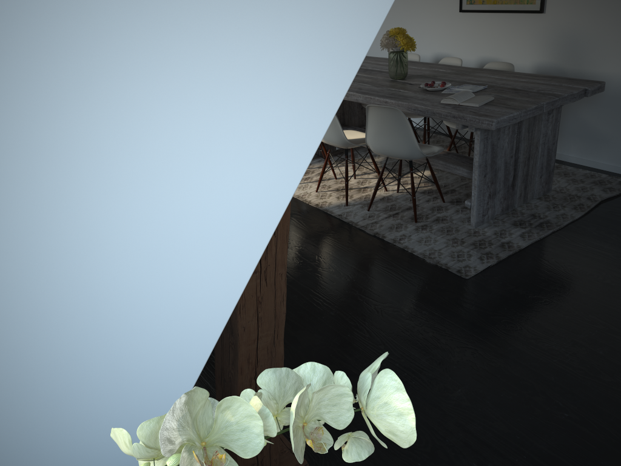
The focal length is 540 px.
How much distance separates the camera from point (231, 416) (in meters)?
0.30

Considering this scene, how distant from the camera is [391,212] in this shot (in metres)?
3.79

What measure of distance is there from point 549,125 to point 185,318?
3508 mm

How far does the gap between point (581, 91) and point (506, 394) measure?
2.11m

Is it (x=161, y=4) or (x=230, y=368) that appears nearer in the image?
(x=161, y=4)

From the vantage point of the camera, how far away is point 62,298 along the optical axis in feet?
1.82

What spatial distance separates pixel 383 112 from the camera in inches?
132

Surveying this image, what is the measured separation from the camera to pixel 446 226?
352 centimetres

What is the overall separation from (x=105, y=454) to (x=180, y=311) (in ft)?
0.64

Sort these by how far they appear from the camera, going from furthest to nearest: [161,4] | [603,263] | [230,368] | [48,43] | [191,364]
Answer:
1. [603,263]
2. [230,368]
3. [191,364]
4. [161,4]
5. [48,43]

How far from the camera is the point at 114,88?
0.52 m

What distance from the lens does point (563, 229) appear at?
11.0ft

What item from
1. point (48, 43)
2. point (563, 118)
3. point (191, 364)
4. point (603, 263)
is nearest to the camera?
point (48, 43)

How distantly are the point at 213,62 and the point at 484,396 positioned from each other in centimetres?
197

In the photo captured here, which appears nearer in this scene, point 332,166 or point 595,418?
point 595,418

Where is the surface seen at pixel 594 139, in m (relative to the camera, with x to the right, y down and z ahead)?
(2.19, -0.73, 4.16)

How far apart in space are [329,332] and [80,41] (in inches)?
88.8

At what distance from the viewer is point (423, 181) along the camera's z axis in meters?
4.27

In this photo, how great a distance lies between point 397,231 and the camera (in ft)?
11.5

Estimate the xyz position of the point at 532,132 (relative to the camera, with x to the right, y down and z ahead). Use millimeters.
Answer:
(1440, -652, 3493)

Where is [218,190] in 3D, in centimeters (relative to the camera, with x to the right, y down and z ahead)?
(-11, -5, 62)

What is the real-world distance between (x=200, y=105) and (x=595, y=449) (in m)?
1.95

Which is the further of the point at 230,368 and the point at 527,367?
the point at 527,367
